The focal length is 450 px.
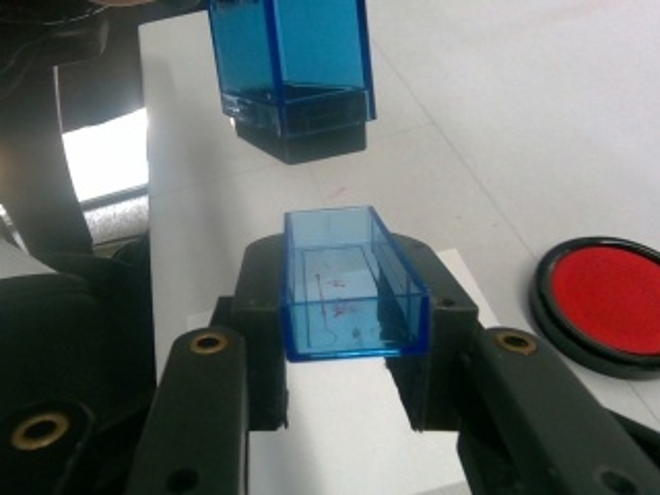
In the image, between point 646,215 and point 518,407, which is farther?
point 646,215

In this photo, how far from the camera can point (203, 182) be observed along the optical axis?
0.944 feet

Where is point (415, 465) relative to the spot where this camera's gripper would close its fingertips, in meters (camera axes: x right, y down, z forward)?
(0.034, 0.080, 0.068)

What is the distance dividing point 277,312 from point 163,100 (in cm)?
32.6

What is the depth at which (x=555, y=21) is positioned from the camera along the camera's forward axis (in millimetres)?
377

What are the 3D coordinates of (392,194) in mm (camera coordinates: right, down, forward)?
(37, -31, 271)

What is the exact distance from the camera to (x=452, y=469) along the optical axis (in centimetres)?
17.9

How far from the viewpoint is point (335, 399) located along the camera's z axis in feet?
0.649

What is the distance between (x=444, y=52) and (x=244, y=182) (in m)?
0.200

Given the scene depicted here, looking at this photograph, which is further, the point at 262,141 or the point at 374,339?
the point at 262,141

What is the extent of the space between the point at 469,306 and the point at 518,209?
0.202 meters

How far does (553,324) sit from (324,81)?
0.540 ft

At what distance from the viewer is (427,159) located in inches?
11.34

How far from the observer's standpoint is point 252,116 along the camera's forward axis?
0.356 feet

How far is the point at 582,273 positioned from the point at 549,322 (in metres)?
0.031

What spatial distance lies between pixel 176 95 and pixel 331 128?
0.301 metres

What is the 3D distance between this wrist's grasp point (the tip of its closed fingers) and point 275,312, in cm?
3.8

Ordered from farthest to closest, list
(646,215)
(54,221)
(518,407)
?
(54,221), (646,215), (518,407)

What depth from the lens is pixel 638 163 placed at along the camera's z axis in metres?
0.275

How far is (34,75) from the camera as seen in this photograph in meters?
0.317

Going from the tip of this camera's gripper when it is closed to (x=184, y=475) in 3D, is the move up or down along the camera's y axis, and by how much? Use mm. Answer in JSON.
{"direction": "down", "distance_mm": 18}

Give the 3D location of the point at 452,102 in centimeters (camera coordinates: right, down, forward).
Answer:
(8.6, -10.3, 32.3)

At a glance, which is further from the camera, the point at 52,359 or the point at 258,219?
the point at 258,219

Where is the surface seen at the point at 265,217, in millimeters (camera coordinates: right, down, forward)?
(-39, -18, 266)

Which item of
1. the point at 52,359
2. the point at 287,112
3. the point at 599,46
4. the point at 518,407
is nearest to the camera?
the point at 518,407

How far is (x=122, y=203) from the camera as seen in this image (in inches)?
48.61

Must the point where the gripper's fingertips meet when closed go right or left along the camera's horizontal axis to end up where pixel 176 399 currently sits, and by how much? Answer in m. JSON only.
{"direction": "left", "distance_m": 0.020}
